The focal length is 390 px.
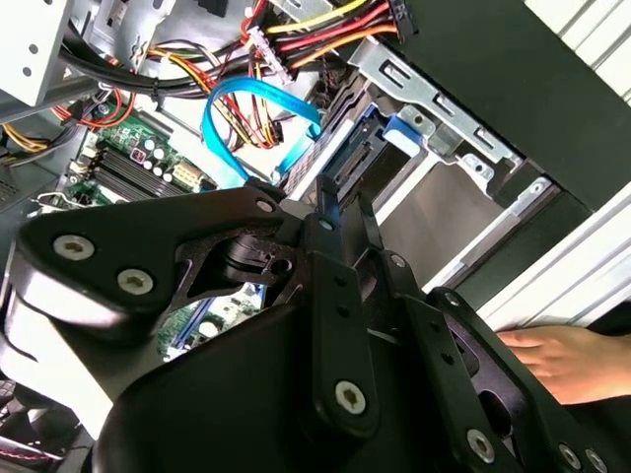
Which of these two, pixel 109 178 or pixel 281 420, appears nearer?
pixel 281 420

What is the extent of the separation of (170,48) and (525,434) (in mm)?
298

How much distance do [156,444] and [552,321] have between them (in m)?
0.459

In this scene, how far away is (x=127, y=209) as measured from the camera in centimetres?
8.5

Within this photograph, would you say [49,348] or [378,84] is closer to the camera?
[49,348]

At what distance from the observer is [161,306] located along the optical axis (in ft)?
0.225

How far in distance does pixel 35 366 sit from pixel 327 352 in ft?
0.181

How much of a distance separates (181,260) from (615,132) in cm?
16.4

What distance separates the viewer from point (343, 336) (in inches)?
3.04

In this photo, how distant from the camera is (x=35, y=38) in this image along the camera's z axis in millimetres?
148

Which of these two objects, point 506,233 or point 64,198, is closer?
point 506,233

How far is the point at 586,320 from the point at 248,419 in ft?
1.526

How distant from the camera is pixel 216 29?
0.286 metres

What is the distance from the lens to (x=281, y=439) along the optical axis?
6.1 cm

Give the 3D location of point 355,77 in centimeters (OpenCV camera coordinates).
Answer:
(2.7, -10.2, 25.1)

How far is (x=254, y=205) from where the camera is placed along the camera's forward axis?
112mm

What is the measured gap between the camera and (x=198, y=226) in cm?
9.1

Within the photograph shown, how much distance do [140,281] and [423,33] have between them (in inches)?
4.83

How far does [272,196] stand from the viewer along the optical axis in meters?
0.128

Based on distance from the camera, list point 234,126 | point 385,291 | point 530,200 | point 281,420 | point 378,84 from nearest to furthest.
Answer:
point 281,420 < point 385,291 < point 378,84 < point 530,200 < point 234,126

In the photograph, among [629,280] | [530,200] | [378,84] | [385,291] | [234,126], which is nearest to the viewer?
[385,291]

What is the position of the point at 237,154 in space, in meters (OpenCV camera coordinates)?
(-0.064, -0.067, 0.325)

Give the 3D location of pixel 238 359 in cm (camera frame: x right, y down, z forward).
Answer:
(-1.4, 2.3, 7.1)
